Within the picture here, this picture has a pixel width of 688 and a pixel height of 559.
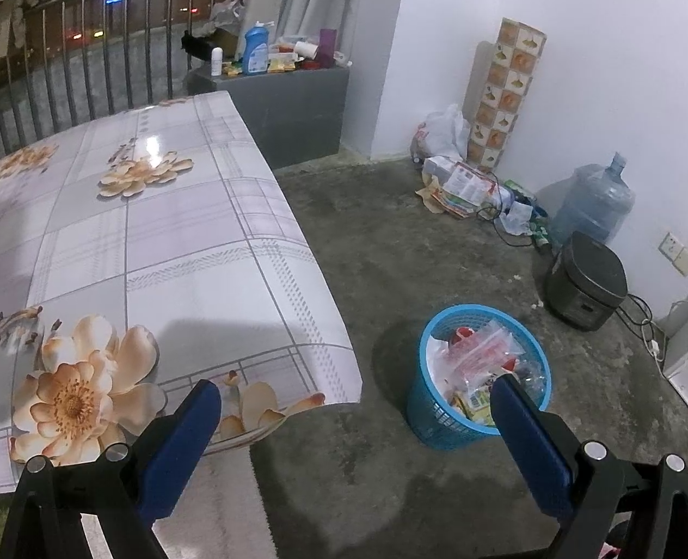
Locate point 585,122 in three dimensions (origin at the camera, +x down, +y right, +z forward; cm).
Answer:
(-64.9, 97.1, 98.7)

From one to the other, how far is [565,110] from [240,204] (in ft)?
4.652

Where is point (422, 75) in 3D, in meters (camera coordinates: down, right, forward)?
(-0.871, 0.327, 1.215)

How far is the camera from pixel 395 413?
25.70 inches

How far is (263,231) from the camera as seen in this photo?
261 mm

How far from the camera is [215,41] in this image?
4.426ft

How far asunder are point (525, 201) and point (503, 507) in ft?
3.913

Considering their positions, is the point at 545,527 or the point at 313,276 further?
the point at 545,527

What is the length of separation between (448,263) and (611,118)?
0.932 metres

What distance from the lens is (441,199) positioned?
119.2 centimetres

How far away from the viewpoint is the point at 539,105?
1.134 metres

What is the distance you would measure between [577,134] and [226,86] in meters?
1.342

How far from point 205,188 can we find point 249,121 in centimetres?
91.5

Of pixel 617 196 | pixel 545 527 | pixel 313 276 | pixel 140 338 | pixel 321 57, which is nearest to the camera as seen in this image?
pixel 140 338

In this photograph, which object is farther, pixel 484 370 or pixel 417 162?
pixel 417 162

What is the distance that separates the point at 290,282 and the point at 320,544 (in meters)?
0.514

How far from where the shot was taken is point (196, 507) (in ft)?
0.558

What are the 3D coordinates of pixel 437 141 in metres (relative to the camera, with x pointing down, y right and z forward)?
(-0.611, 0.406, 1.351)

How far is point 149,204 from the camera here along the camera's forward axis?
26.7 cm

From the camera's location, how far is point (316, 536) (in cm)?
46.5

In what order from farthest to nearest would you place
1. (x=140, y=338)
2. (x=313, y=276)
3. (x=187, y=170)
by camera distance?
1. (x=187, y=170)
2. (x=313, y=276)
3. (x=140, y=338)

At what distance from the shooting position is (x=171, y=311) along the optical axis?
191 mm

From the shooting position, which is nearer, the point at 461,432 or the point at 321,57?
the point at 461,432
